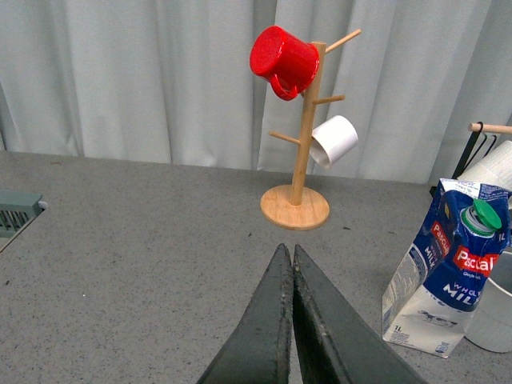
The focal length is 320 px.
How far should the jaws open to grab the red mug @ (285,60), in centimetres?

roughly 9.4 cm

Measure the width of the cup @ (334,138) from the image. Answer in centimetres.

roughly 6.1 cm

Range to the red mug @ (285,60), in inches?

roughly 15.9 in

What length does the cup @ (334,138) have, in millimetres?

roughly 90 mm

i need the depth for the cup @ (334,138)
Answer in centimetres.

roughly 52.0 cm

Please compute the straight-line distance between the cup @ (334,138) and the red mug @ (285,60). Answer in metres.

roughly 0.166 m

